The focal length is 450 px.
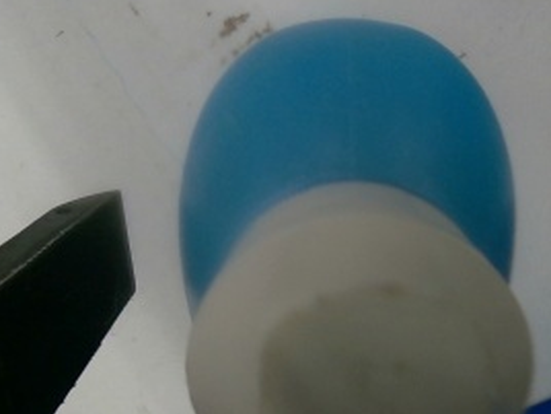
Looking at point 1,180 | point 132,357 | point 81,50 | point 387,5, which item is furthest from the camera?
point 132,357

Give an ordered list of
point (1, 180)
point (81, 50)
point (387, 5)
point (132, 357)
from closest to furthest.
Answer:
point (387, 5), point (81, 50), point (1, 180), point (132, 357)

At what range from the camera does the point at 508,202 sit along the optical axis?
220mm

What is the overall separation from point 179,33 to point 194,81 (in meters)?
0.023

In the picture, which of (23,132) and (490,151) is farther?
(23,132)

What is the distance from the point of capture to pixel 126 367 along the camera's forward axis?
0.274 m

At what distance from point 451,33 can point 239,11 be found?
100 millimetres

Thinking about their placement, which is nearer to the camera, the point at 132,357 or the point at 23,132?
the point at 23,132

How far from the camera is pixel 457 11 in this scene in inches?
7.76

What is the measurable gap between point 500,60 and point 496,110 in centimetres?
2.3

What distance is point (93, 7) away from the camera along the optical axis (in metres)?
0.215

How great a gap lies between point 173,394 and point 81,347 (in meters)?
0.216

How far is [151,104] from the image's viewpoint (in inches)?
8.88

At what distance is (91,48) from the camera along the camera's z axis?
0.724ft

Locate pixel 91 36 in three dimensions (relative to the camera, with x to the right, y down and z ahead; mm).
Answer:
(-89, -83, 219)

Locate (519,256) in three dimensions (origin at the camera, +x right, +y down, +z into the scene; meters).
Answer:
(0.129, 0.026, 0.229)

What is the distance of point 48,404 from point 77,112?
188 mm

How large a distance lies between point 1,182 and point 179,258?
0.103 metres

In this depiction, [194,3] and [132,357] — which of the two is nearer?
[194,3]

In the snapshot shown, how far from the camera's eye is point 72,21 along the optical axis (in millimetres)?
218

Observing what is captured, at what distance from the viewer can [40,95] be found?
23.1 centimetres

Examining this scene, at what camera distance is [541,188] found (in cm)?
21.7

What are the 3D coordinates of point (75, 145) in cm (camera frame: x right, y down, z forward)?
(-10.3, -3.2, 23.6)
